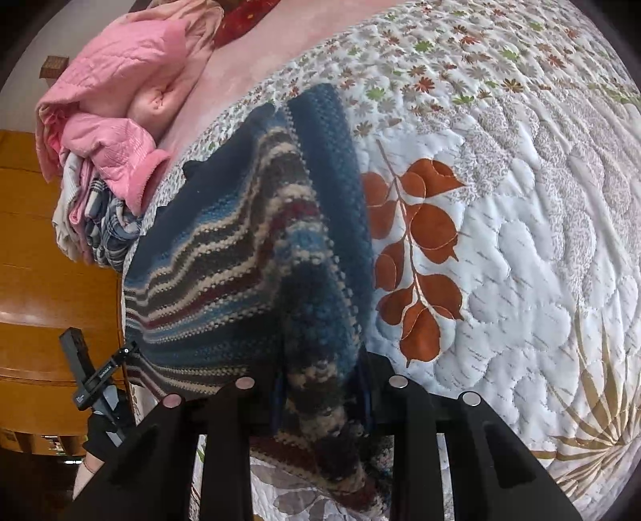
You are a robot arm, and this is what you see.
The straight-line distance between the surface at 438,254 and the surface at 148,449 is 13.0 cm.
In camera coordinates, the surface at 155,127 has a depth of 41.0 cm.
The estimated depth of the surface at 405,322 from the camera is 10.5 cm.
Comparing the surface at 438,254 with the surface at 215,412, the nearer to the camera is the surface at 215,412.
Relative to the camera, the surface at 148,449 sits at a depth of 4.4 cm.
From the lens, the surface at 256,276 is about 13.2 cm away.
